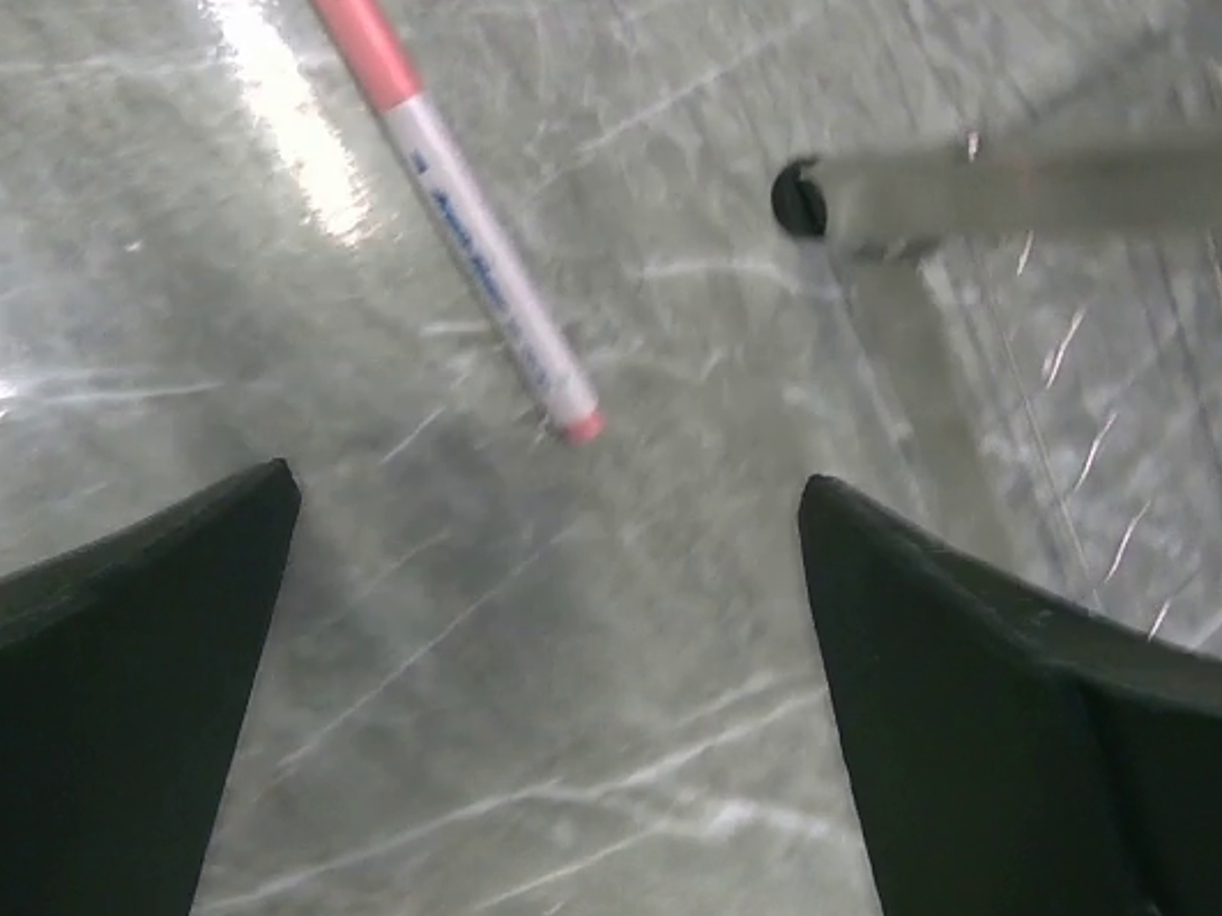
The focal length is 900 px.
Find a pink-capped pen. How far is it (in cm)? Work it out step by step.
Pixel: (459, 217)
Endpoints: (435, 218), (483, 191)
Apparent size = √((483 - 435)² + (218 - 191)²) = 55 px
Actual size ≈ 1.3 cm
Distance = focal length × actual size / apparent size = 900 × 1.3 / 55 = 21.3 cm
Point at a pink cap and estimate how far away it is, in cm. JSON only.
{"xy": [362, 28], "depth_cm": 19.8}
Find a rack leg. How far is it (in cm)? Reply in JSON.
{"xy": [797, 199], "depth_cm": 24.5}
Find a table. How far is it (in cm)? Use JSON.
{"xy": [79, 102], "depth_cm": 18.4}
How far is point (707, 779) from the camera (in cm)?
27.1
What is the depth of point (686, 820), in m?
0.270
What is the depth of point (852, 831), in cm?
29.7
